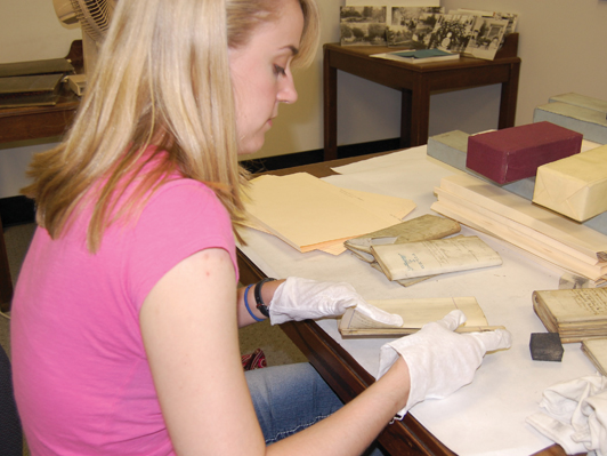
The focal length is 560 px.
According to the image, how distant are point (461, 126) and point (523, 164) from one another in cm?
253

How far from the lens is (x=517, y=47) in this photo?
8.79 ft

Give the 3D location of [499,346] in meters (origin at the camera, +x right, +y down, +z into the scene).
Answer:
(0.24, 0.15, 0.69)

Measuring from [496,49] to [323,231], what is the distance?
6.53ft

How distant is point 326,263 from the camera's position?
0.94 metres

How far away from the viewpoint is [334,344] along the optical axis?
75cm

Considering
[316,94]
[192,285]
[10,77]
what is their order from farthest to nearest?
[316,94] → [10,77] → [192,285]

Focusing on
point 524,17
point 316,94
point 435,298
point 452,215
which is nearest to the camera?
point 435,298

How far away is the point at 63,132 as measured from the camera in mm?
1891

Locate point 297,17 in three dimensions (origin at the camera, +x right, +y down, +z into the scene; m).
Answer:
(-0.01, -0.29, 0.77)

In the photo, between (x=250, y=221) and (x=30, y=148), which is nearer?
(x=250, y=221)

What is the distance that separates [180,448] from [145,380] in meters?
0.12

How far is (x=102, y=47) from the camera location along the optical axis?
0.69 metres

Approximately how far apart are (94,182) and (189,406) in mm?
276

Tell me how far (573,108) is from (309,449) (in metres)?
0.94

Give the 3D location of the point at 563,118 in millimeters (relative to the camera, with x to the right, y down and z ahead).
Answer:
(535, -226, 1143)

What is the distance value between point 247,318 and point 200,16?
0.50m

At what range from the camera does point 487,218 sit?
100 cm

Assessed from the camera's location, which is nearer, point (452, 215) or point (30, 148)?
point (452, 215)

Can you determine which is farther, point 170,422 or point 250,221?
point 250,221

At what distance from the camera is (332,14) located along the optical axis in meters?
3.22

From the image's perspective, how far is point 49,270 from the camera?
2.13 feet

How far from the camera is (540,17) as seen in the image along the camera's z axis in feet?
8.36
